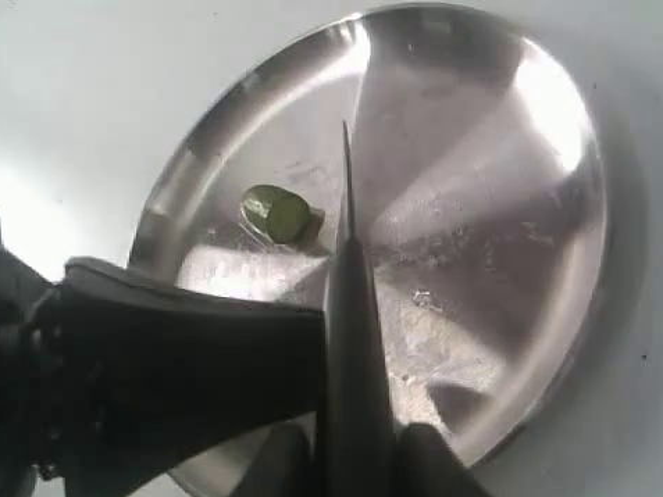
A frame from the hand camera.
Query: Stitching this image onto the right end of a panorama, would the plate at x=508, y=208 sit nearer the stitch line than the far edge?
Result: no
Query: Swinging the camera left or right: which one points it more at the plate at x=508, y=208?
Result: right
